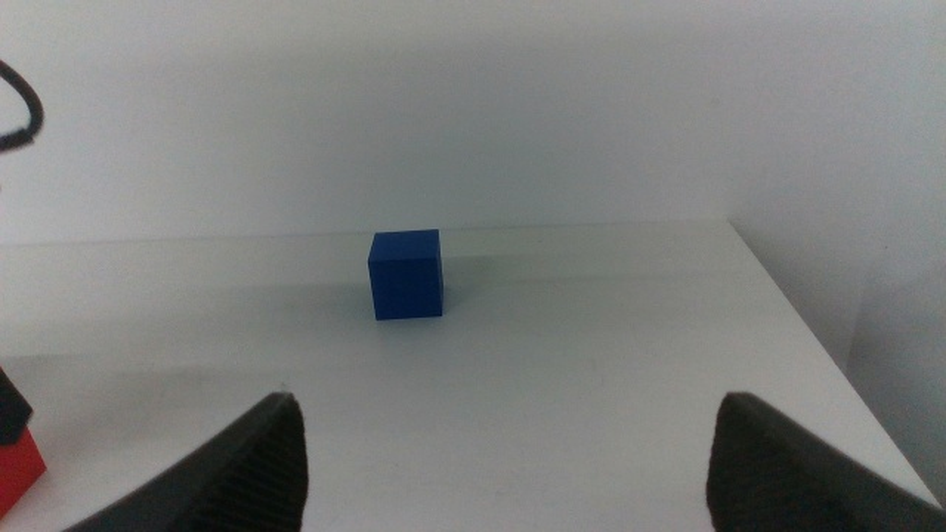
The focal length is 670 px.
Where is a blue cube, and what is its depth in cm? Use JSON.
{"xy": [405, 274], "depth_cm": 48.9}
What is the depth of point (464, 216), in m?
0.665
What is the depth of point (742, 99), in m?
0.605
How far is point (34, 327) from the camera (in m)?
0.517
